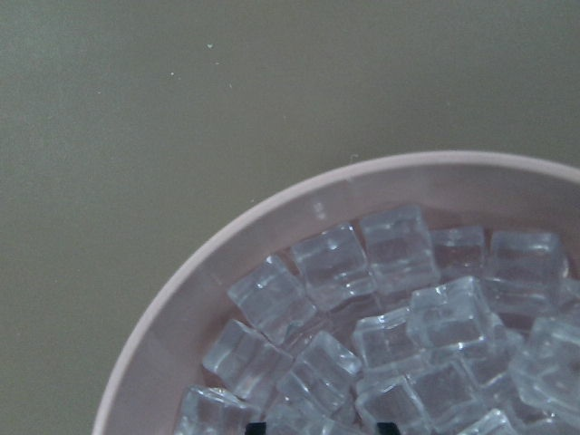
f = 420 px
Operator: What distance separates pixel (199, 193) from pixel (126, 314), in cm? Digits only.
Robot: 7.5
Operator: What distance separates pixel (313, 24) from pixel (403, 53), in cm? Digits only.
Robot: 4.9
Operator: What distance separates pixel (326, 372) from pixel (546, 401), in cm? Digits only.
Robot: 7.5
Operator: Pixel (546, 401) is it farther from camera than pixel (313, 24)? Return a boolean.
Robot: false
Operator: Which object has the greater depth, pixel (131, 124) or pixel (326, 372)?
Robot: pixel (131, 124)
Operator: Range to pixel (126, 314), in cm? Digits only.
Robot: 22.2
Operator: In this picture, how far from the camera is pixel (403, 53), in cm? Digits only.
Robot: 21.1
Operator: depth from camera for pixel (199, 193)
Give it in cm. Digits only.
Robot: 22.1
